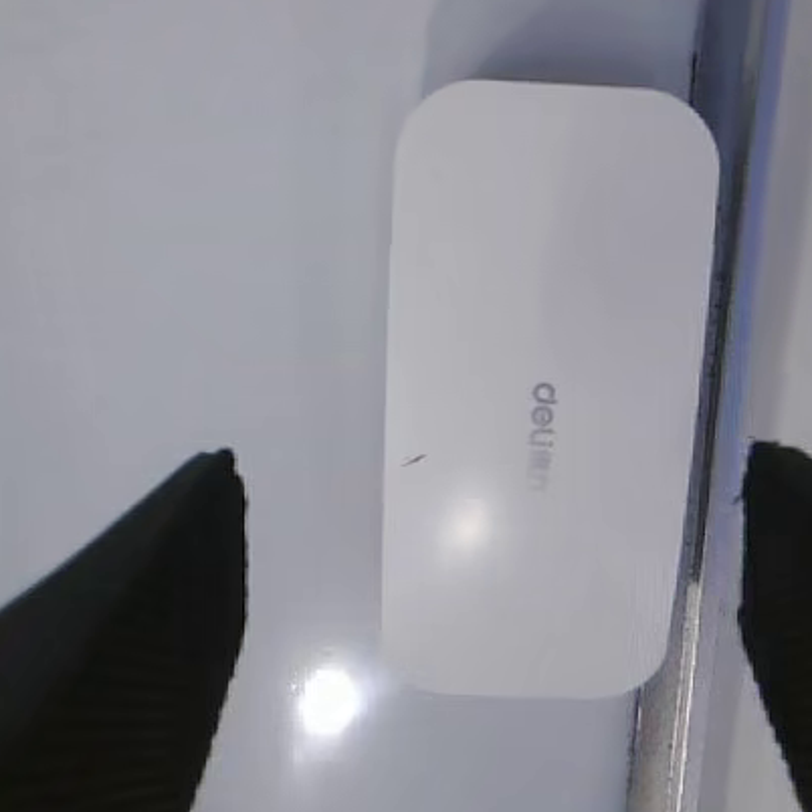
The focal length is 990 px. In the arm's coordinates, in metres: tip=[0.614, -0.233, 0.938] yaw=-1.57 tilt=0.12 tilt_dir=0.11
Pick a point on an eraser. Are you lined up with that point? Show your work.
Eraser: at (548, 386)
Spot straight below the gripper: (489, 325)
Offset right in the image: about 0.011 m
Offset up in the image: about -0.012 m
Image right, in the arm's axes = (cos(yaw), sin(yaw)) = (cos(-1.57), sin(-1.57)) = (0.001, -1.000)
Image up, in the arm's axes = (-sin(yaw), cos(yaw)) = (1.000, 0.001)
Move = offset right * image right + offset up * image up = 0.011 * (0.001, -1.000) + (-0.012) * (1.000, 0.001) = (-0.012, -0.011) m
Goal = tip + move = (0.614, -0.233) + (-0.012, -0.011) = (0.602, -0.244) m
Distance to move = sqrt((-0.012)^2 + (-0.011)^2) = 0.016 m
Lined up (within 0.02 m)? 0.016 < 0.02, so yes
